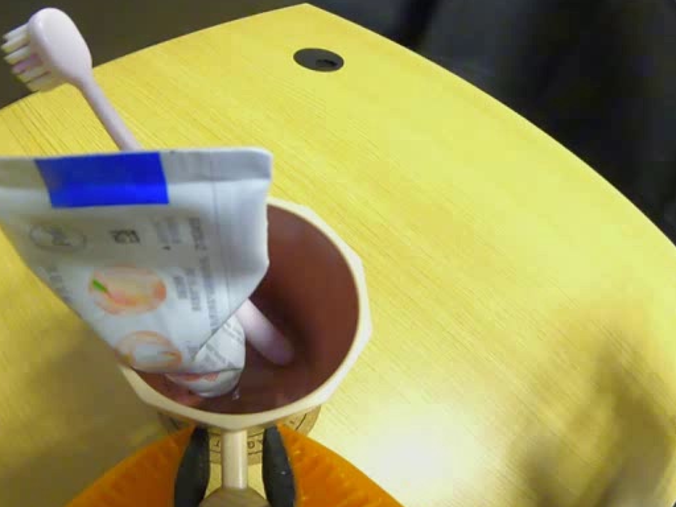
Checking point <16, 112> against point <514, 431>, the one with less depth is point <514, 431>.
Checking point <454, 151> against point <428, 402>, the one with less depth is point <428, 402>.
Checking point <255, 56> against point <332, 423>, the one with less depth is point <332, 423>.
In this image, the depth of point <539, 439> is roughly 227 mm.
